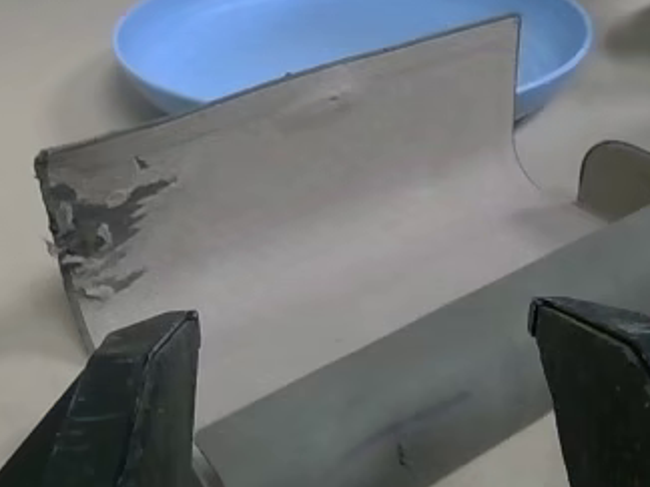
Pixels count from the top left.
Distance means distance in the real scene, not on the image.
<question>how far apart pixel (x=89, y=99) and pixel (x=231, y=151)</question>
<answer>About 16.3 centimetres, straight-line.</answer>
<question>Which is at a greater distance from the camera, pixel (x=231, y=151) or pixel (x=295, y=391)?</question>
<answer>That would be pixel (x=231, y=151).</answer>
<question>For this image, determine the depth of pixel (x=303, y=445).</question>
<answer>That's 13.6 centimetres.</answer>
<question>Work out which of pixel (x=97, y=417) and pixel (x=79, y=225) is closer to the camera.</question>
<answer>Pixel (x=97, y=417), by the look of it.</answer>
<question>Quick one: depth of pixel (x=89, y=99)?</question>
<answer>I'd estimate 32.9 centimetres.</answer>
